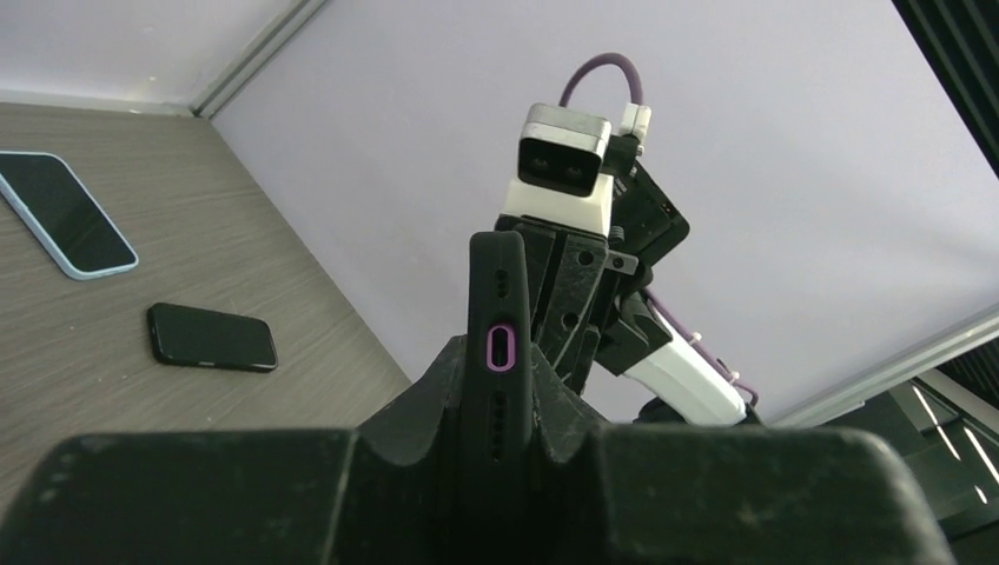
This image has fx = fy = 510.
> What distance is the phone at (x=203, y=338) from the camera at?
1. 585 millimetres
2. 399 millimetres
1. 585 millimetres
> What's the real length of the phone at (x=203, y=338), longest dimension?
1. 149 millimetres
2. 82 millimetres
1. 149 millimetres
